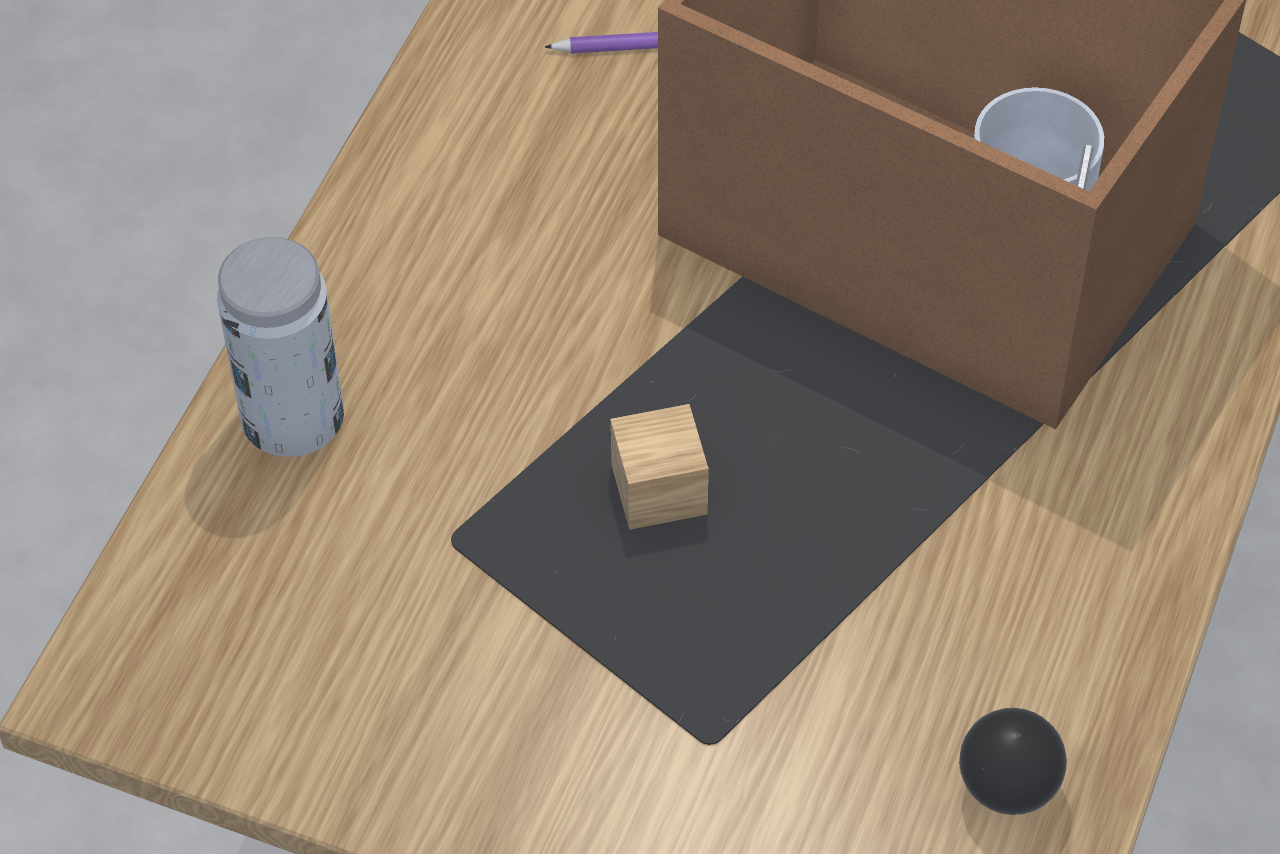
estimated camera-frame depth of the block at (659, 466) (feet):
6.0
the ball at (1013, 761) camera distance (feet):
5.6
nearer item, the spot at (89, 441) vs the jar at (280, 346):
jar at (280, 346)
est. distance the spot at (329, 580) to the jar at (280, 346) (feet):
0.5
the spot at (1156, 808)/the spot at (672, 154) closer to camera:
spot at (672, 154)
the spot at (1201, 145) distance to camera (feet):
6.3
